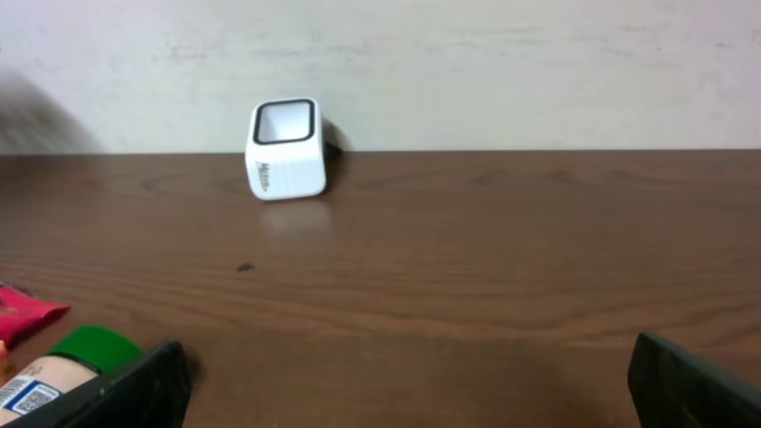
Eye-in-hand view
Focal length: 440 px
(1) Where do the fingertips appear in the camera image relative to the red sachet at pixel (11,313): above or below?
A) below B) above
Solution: A
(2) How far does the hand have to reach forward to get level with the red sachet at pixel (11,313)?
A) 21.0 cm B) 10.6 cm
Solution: A
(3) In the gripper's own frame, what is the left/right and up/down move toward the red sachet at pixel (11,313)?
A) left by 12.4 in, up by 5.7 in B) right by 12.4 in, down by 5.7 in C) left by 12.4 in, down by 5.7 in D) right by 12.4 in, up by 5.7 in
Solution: C
